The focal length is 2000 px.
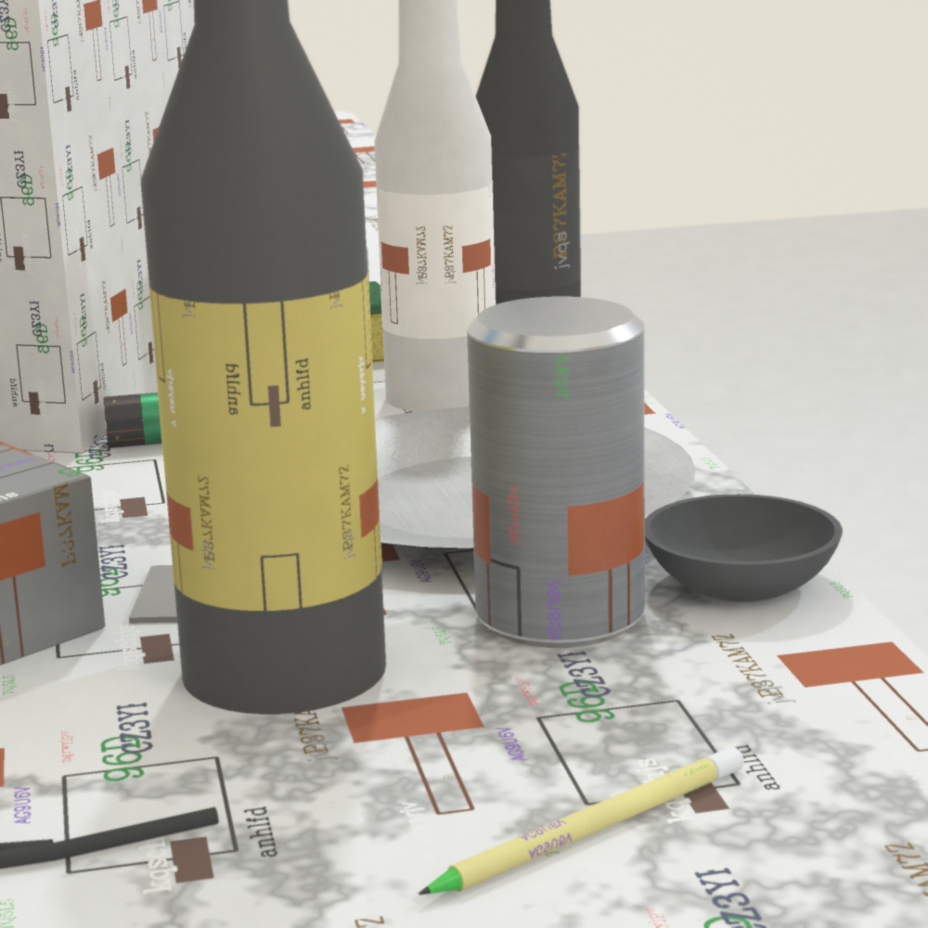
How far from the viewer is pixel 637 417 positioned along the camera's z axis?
0.739 meters

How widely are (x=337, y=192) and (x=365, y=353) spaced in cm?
6.0

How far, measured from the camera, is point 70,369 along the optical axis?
980mm

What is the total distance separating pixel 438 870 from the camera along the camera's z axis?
1.978ft

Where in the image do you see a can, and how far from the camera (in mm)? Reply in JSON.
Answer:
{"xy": [558, 469], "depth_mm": 727}

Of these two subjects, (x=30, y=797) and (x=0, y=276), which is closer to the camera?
(x=30, y=797)

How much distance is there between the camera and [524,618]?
750mm

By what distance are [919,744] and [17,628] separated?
0.335 metres

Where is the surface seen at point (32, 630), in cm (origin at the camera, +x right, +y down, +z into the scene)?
(-16.4, 6.4, 76.1)

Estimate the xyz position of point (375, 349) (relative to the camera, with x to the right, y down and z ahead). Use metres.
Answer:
(-0.050, -0.065, 1.131)

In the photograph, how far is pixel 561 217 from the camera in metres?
1.112

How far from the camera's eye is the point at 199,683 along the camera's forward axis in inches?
28.24

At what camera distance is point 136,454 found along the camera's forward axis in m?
0.991

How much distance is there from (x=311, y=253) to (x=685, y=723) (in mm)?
206

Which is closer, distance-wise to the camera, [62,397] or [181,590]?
[181,590]

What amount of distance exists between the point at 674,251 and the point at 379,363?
435.4 centimetres

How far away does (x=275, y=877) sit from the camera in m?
0.602

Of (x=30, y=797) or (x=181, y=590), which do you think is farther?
(x=181, y=590)
